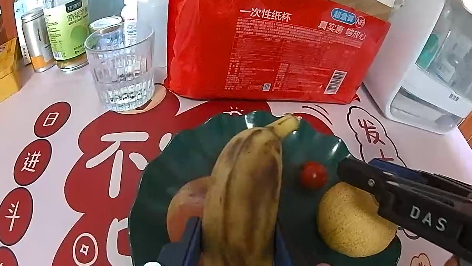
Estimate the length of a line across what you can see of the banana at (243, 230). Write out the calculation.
Real size ≈ 3.3 cm
Edges: (202, 227), (273, 233)
Size in pixels = √((273 - 202)² + (233 - 227)²) = 71 px
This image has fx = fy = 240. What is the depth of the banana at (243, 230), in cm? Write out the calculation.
Distance = focal length × real size / size in pixels = 240 × 3.3 / 71 = 11.2 cm
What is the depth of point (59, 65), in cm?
28.4
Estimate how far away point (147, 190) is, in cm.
18.0
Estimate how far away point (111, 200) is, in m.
0.19
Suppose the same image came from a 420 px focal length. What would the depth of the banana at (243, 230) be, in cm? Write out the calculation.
Distance = focal length × real size / size in pixels = 420 × 3.3 / 71 = 19.5 cm
